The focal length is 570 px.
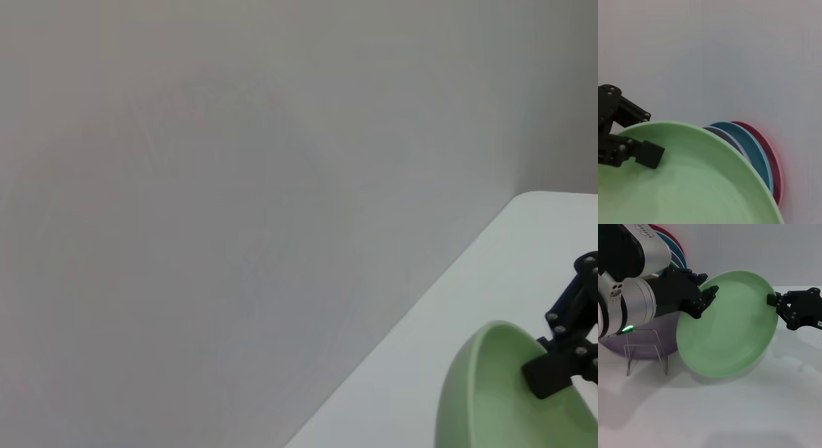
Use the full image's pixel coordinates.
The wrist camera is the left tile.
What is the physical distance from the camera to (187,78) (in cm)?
41.5

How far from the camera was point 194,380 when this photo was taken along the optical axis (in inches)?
18.27

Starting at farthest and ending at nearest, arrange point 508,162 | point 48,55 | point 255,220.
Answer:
1. point 508,162
2. point 255,220
3. point 48,55

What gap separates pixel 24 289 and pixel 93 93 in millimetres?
132

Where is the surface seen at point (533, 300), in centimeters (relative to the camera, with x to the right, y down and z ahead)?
(25.4, 7.8, 60.8)

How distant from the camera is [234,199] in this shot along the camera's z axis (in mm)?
463

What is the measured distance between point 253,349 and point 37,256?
20.9 cm

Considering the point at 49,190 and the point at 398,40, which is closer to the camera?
the point at 49,190

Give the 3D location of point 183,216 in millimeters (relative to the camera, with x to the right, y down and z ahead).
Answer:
(-83, -7, 431)

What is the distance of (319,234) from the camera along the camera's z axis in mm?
538

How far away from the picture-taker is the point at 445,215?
0.69 metres

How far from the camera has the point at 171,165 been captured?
417mm

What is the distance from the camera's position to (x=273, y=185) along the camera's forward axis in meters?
0.49

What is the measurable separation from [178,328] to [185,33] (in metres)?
0.22

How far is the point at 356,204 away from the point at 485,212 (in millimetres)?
267

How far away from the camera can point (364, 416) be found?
1.775 feet

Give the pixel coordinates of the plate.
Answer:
(496, 400)
